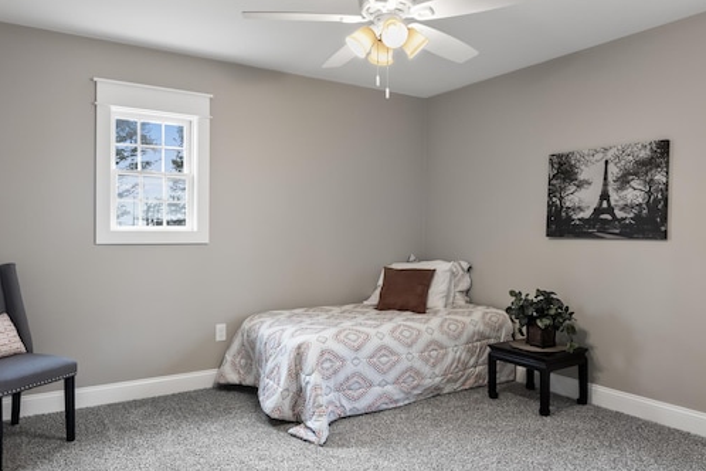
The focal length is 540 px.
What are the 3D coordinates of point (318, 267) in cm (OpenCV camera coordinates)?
(-29, 27, 444)

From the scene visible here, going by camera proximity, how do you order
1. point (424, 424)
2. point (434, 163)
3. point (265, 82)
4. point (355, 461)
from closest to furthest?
point (355, 461) → point (424, 424) → point (265, 82) → point (434, 163)

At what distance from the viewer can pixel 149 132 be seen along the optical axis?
370cm

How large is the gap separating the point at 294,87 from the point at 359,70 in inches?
21.1

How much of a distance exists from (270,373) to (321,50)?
2.18 meters

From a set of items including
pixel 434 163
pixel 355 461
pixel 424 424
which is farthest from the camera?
pixel 434 163

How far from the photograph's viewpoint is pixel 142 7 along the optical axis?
2.96 m

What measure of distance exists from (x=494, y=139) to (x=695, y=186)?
157 centimetres

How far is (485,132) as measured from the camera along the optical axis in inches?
177

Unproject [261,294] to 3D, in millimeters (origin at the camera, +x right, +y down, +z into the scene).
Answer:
(-713, 457, 4128)

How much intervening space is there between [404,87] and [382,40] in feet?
7.63

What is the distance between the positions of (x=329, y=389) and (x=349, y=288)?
150cm

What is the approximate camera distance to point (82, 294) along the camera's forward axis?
3389mm

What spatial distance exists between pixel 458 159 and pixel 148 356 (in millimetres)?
3003

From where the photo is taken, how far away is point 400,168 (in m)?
4.94

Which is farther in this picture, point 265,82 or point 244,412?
point 265,82

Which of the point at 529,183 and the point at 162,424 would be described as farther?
the point at 529,183

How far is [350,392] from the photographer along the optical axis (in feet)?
10.8

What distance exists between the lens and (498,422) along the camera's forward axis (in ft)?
10.8

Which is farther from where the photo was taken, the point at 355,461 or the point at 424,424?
the point at 424,424

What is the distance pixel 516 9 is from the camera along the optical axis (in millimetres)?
3064

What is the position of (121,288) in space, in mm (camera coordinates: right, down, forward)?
(-1559, 358, 3526)

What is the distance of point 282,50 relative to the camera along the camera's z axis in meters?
3.67
